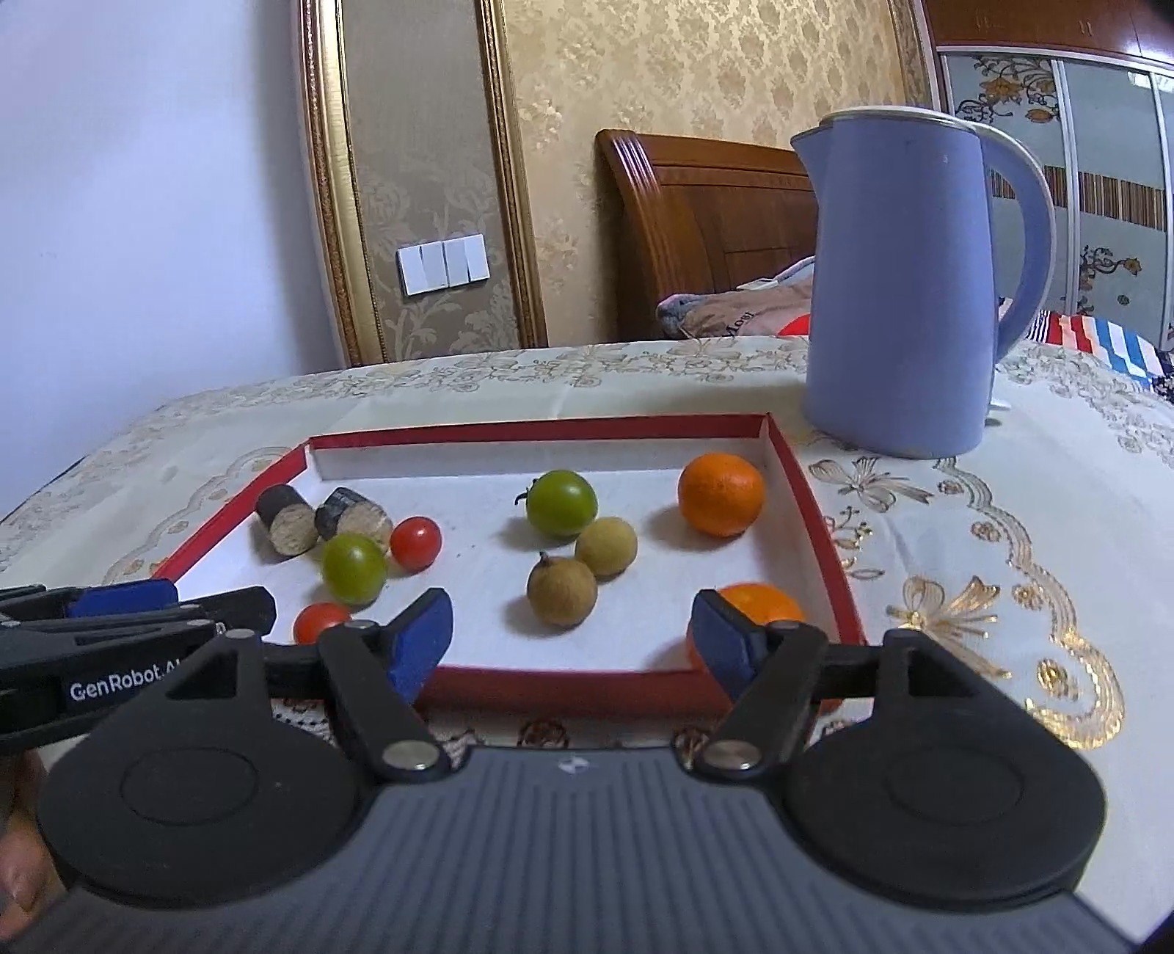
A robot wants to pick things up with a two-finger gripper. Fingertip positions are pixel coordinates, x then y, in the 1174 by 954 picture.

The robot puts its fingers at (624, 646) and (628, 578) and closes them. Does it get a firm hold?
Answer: No

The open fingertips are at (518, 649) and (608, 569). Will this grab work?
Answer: Yes

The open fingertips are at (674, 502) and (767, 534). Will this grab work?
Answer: Yes

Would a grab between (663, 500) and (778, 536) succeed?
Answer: Yes

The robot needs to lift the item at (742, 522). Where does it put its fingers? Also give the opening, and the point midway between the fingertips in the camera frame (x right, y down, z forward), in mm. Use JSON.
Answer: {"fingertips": [[668, 521], [771, 513]], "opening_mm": 54, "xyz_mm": [76, 27, 269]}

